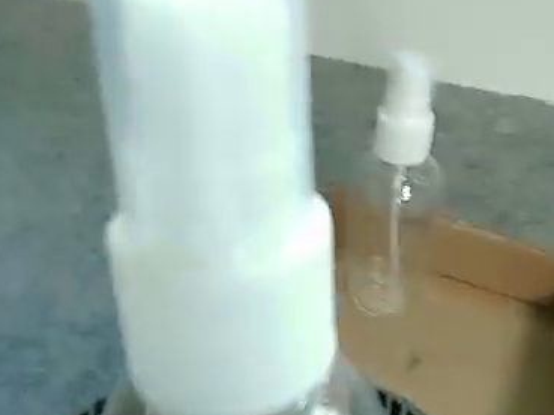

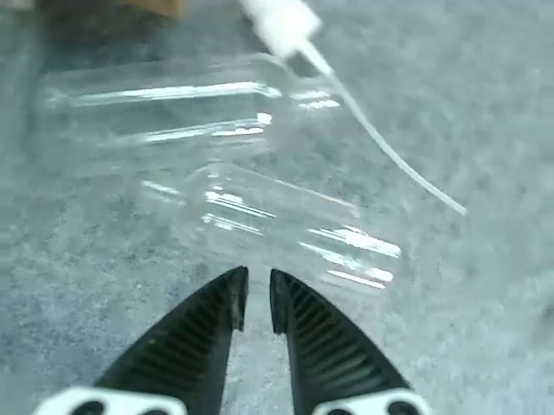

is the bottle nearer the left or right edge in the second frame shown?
left
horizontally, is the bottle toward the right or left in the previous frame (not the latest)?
right
